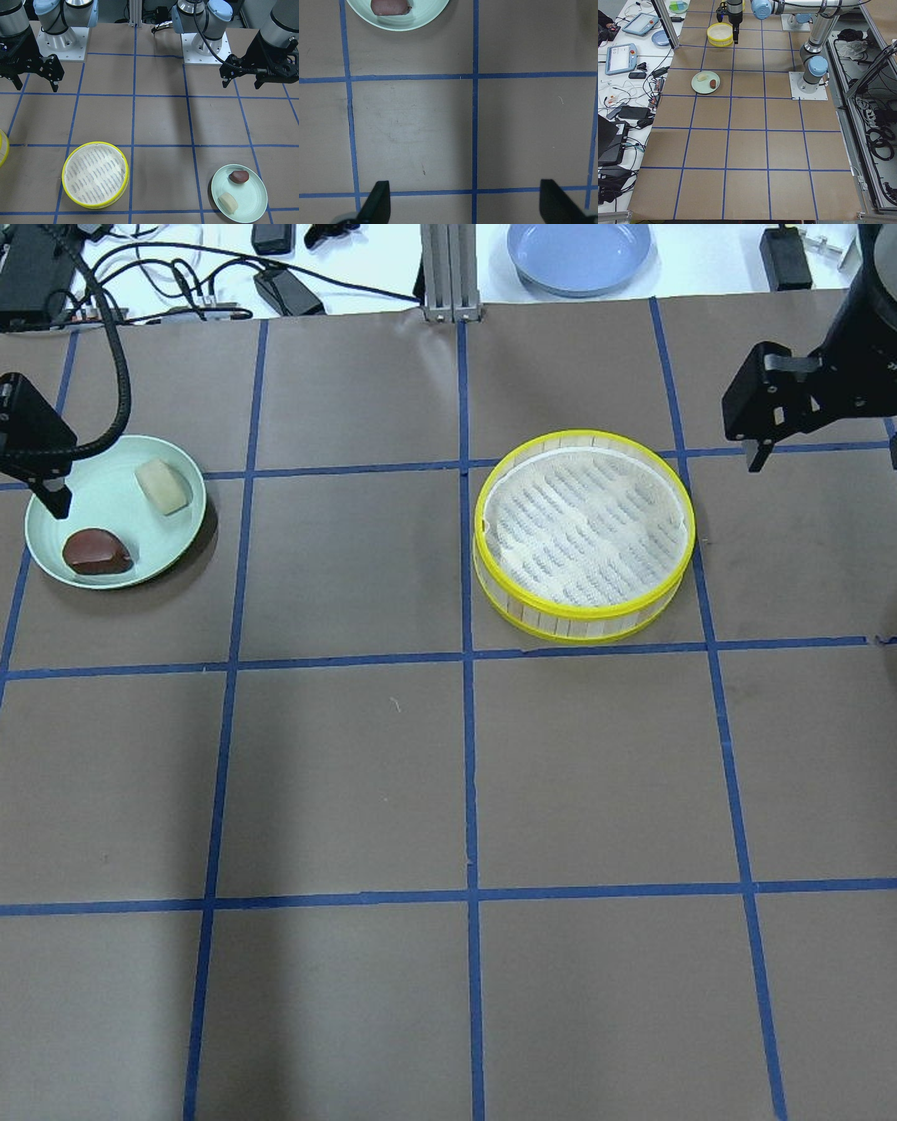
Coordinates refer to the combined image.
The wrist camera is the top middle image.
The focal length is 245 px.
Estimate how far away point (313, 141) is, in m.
0.484
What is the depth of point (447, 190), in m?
0.508
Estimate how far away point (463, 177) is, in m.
0.504
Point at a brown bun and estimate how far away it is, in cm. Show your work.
Pixel: (390, 1)
Edge pixels: (370, 2), (407, 1)
Size in the image = √((407 - 370)² + (2 - 1)²) = 37 px
Real size ≈ 6.1 cm
Depth = focal length · real size / size in the image = 245 · 6.1 / 37 = 40.4 cm
